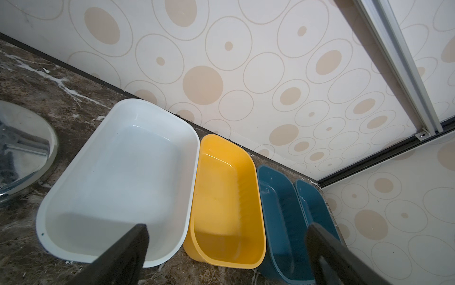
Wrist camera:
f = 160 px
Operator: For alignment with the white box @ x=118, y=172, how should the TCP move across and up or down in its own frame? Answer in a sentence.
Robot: To center the white box @ x=118, y=172 on the tool axis, the gripper moves 18.7 centimetres to the left and 8.1 centimetres down.
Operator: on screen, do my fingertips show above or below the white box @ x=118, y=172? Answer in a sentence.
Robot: The fingertips appear below the white box @ x=118, y=172 in the frame.
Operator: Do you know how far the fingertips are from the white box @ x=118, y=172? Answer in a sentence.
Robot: The straight-line distance between the gripper tips and the white box @ x=118, y=172 is 26.1 centimetres.
